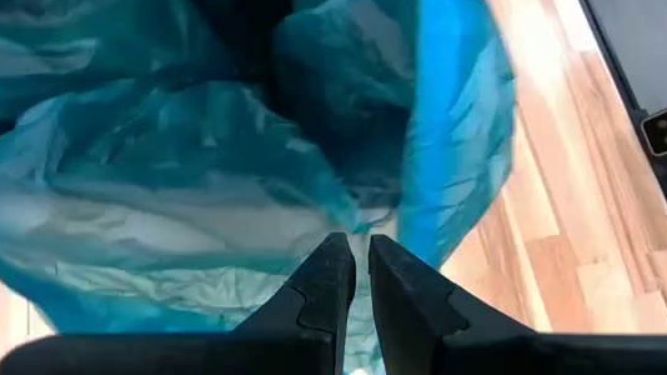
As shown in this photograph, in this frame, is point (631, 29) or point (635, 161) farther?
point (631, 29)

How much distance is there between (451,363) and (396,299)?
24 millimetres

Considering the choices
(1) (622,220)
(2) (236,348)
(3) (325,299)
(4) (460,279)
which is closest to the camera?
(2) (236,348)

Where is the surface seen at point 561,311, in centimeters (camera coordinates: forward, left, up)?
(38.8, -21.8, -11.9)

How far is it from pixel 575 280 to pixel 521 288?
6.0 centimetres

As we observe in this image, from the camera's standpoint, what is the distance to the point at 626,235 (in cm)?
42.4

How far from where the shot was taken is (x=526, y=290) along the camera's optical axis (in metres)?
0.389

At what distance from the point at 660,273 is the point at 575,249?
0.096 meters

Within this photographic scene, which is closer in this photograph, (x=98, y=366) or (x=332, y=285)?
(x=98, y=366)

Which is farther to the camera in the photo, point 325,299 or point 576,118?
point 576,118

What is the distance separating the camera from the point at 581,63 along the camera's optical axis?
0.483 m

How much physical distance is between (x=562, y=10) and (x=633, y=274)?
32.3cm

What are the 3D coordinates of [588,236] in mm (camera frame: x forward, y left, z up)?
(417, -262, -51)

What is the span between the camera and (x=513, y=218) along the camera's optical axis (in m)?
0.409

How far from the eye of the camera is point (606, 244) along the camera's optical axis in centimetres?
41.7

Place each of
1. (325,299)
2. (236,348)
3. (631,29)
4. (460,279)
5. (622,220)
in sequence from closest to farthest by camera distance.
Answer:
(236,348)
(325,299)
(460,279)
(622,220)
(631,29)

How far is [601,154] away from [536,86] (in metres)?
0.103

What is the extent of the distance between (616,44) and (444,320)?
2.119ft

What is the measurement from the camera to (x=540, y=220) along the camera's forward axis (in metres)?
0.413

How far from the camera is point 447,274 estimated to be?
1.248ft

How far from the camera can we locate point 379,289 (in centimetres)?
9.4

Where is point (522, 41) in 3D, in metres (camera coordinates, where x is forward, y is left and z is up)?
(0.477, -0.224, 0.172)

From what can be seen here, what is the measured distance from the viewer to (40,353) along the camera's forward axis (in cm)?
3.4
